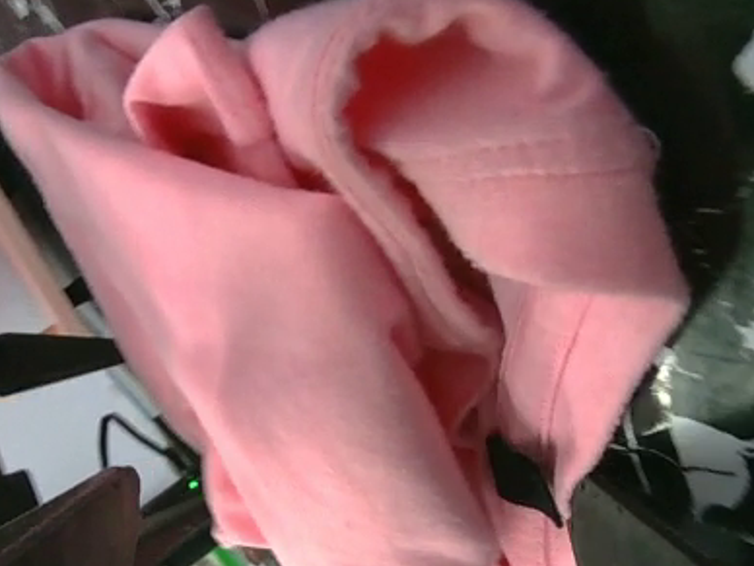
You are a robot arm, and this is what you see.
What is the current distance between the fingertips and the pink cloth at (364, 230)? 5.0 centimetres
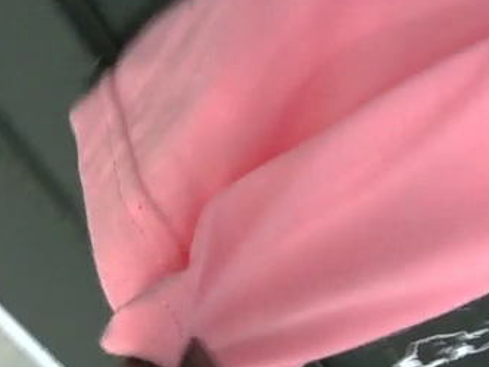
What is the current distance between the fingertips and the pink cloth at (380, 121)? 10.2 centimetres
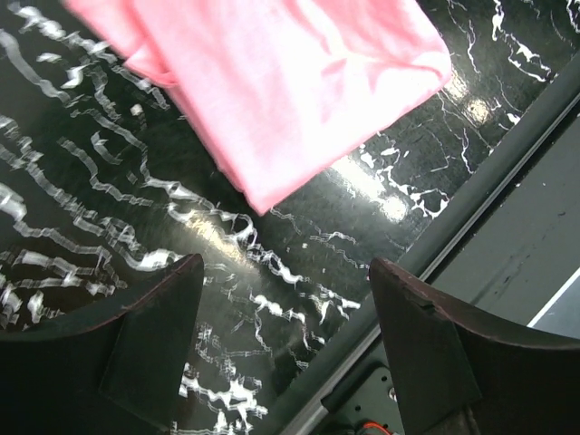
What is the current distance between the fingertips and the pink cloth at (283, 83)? 14.7 centimetres
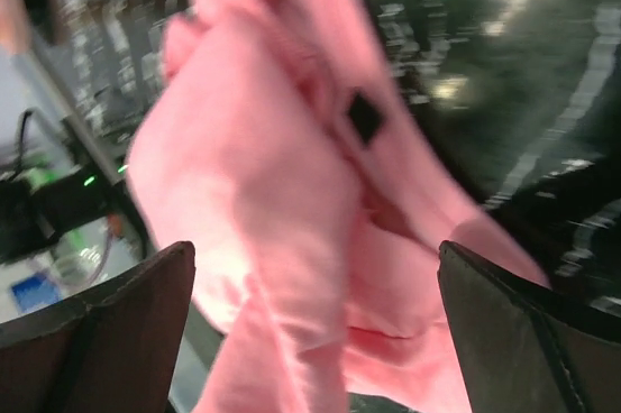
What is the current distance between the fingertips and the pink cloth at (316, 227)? 1.4 centimetres
